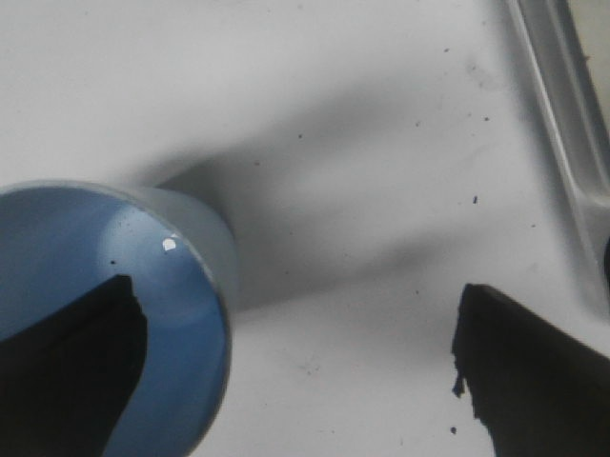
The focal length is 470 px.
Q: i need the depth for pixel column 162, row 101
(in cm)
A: Around 17.7 cm.
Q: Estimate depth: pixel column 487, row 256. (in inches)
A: Around 7.2 in.
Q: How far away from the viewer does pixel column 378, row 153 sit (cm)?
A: Around 17.9 cm.
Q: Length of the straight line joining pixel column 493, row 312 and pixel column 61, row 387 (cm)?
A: Around 8.1 cm.
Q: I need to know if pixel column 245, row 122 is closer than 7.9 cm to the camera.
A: No.
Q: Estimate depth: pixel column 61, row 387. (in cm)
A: Around 7.9 cm.
